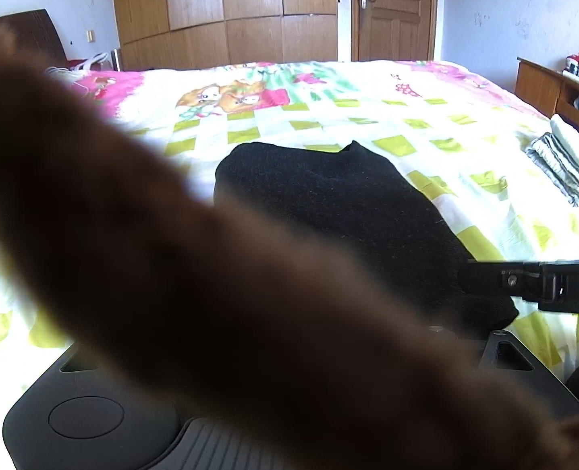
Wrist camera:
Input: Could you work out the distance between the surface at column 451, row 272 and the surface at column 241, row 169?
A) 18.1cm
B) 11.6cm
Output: A)
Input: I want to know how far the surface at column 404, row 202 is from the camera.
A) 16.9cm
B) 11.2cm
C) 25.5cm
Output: C)
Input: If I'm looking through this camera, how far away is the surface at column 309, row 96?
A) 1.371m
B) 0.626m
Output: B)
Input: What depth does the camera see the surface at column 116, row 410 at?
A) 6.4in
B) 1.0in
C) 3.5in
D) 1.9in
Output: D)
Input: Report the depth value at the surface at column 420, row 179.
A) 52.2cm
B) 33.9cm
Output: B)
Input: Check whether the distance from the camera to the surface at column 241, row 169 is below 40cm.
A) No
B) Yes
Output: B)
